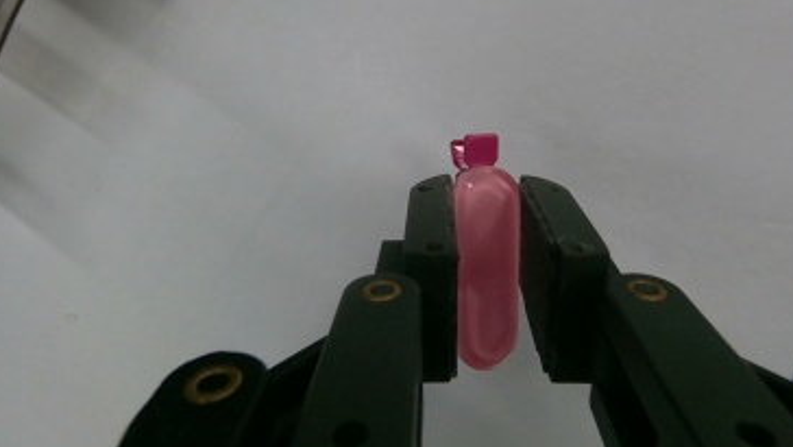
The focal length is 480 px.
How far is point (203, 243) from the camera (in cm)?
15.1
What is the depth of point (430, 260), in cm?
7.6
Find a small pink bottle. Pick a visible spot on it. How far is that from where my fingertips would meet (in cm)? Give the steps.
Where the fingertips would meet: at (485, 219), depth: about 11.2 cm
Small pink bottle: at (484, 192), depth: about 9.4 cm
Forward = object depth - fingertip depth = 9.4 - 11.2 = -1.8 cm
Right of the fingertips: about -0.2 cm
Down from the fingertips: about -0.6 cm
Straight-line distance = sqrt(forward^2 + right^2 + down^2) = sqrt((-1.8)^2 + (-0.2)^2 + (-0.6)^2) = 1.9 cm
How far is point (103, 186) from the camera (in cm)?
15.7
